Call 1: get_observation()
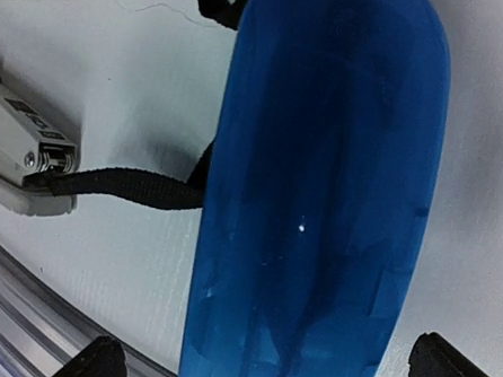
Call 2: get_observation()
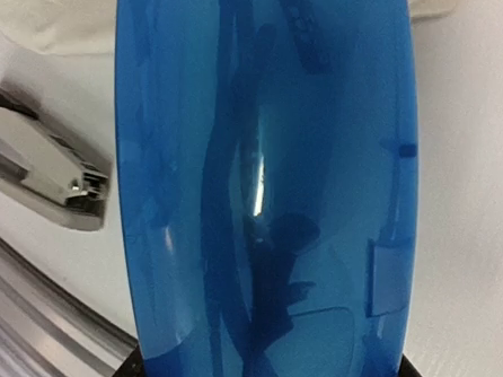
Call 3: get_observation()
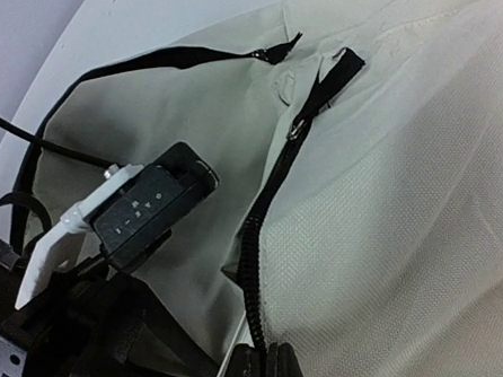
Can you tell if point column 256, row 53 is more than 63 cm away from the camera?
Nope
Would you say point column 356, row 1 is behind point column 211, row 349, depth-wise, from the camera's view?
Yep
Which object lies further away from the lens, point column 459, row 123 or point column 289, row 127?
Point column 289, row 127
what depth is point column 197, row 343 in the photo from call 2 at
6.3 cm
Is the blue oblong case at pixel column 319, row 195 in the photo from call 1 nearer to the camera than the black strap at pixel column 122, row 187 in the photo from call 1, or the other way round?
The blue oblong case
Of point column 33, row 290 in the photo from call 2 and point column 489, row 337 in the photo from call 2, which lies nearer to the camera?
Point column 489, row 337 in the photo from call 2
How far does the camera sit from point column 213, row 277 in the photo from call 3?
22.7 cm
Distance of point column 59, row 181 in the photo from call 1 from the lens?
14.7 cm
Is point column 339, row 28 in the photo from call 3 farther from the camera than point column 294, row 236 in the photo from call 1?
Yep
